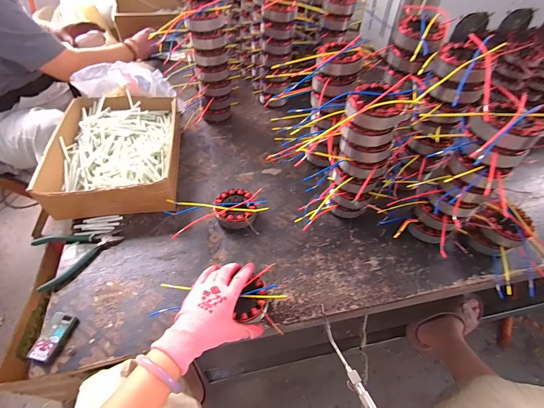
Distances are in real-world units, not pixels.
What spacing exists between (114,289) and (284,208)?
1.157ft

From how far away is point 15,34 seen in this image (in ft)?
2.309

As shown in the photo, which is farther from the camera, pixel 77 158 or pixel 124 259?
pixel 77 158

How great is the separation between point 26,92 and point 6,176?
0.997 ft

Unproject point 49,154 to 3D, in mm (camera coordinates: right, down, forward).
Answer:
(-446, -100, 588)

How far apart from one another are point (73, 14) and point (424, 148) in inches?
54.38

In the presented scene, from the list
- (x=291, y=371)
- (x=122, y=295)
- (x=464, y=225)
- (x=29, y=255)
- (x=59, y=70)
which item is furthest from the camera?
(x=29, y=255)

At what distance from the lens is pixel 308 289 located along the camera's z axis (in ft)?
1.706

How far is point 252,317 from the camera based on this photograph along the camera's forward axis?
1.486ft

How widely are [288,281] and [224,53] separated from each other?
1.813ft

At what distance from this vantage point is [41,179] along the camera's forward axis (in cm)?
54.5

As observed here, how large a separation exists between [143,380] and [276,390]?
2.215 ft

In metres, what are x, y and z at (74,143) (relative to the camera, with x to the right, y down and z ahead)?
(-0.443, -0.135, 0.658)

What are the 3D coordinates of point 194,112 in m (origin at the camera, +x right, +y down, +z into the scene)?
(-0.217, -0.255, 0.818)

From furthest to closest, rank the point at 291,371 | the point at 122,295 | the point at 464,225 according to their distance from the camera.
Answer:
1. the point at 291,371
2. the point at 464,225
3. the point at 122,295

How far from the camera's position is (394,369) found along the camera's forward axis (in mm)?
927

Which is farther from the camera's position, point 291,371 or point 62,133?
point 291,371

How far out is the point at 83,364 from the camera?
43.1cm

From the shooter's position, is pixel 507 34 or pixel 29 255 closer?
pixel 507 34

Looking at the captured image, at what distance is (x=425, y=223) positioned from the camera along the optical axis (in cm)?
56.3

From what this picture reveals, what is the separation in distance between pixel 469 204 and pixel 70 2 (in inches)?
60.71

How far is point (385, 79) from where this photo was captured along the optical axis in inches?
23.82

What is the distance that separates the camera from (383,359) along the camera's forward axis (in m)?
0.941
